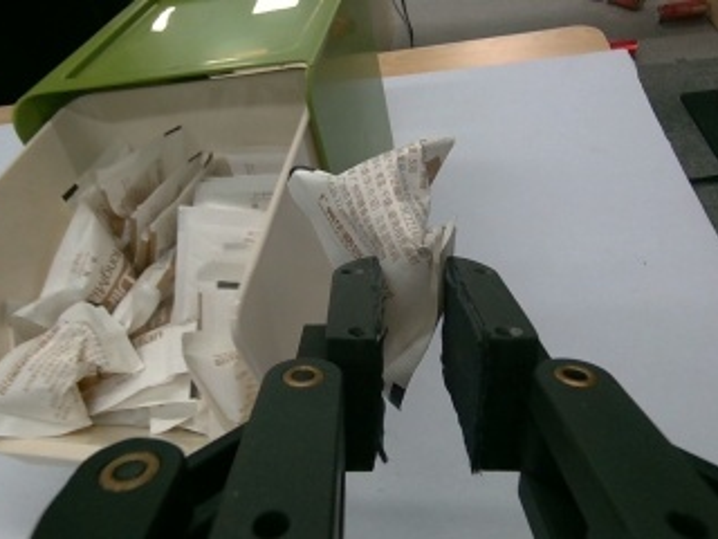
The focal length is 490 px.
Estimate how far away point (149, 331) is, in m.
0.217
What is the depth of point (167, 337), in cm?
20.8
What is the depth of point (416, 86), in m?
0.411
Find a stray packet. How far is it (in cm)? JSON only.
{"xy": [90, 275], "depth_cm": 22.2}
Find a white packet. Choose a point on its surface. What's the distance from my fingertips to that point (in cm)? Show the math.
Where the fingertips would meet: at (410, 297), depth ≈ 11.2 cm
White packet: at (28, 405), depth ≈ 18.7 cm
Ahead = object depth - fingertip depth = 18.7 - 11.2 = 7.5 cm
Right of the fingertips ≈ -14.2 cm
Down from the fingertips ≈ 4.6 cm
Total distance = √(ahead² + right² + down²) = √(7.5² + (-14.2)² + 4.6²) = 16.7 cm
